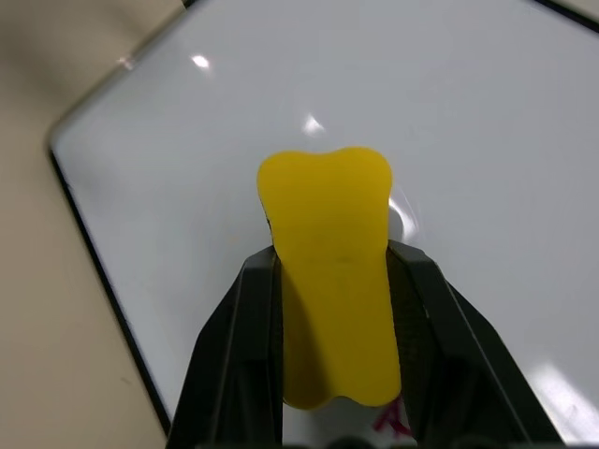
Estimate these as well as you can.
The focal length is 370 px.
The range from the camera to the spot at pixel (367, 242) is 9 centimetres.
The spot at pixel (52, 140) is at a depth of 18 centimetres.
The spot at pixel (367, 242) and the spot at pixel (299, 301) sit about 2 centimetres from each other.
The spot at pixel (483, 371) lies at a distance from the spot at pixel (290, 242) of about 5 centimetres.
The camera depth at the spot at pixel (299, 301) is 9 centimetres.
From the viewpoint of this photo, the spot at pixel (290, 242) is 9 centimetres away.
Along the camera's viewing axis, the spot at pixel (483, 371) is 6 centimetres out.
